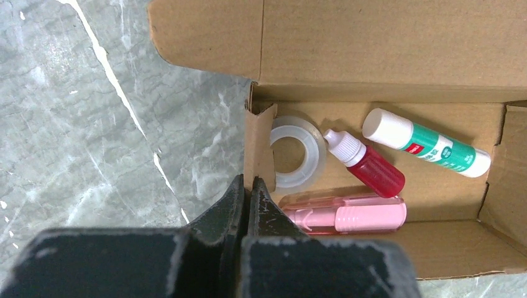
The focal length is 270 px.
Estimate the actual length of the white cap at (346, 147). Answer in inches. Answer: 1.1 in
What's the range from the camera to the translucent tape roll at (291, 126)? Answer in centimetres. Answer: 16.3 cm
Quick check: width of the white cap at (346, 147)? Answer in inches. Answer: 0.6 in
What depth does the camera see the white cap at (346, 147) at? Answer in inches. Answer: 6.3 in
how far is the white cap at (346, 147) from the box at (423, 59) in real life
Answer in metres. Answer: 0.063 m
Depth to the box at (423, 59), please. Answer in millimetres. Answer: 111 mm
